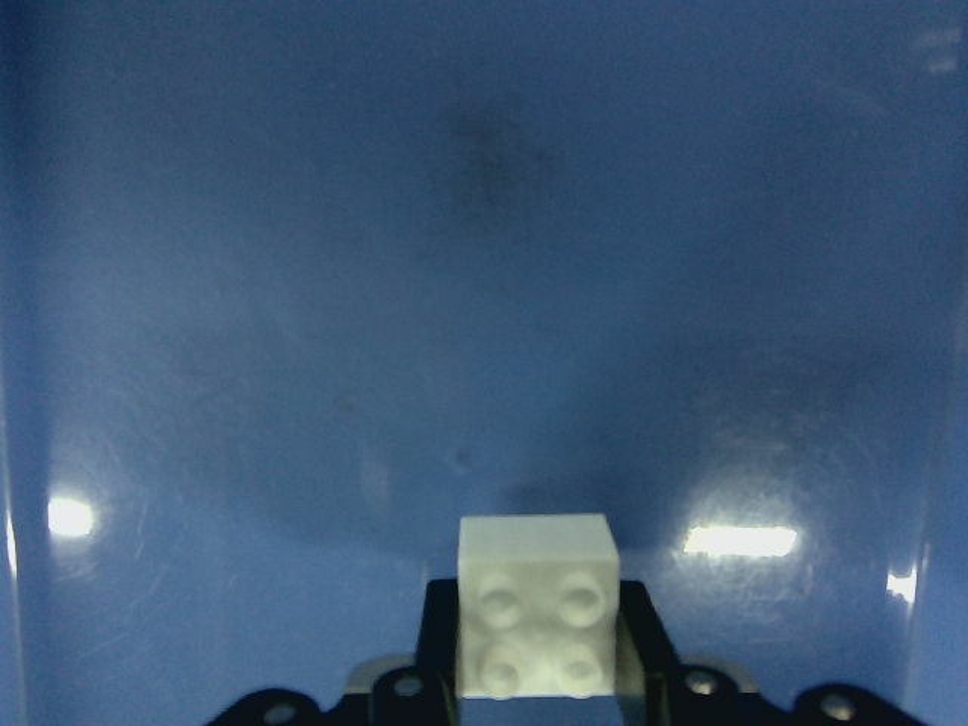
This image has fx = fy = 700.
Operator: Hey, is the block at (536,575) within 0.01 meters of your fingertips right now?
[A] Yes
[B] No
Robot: B
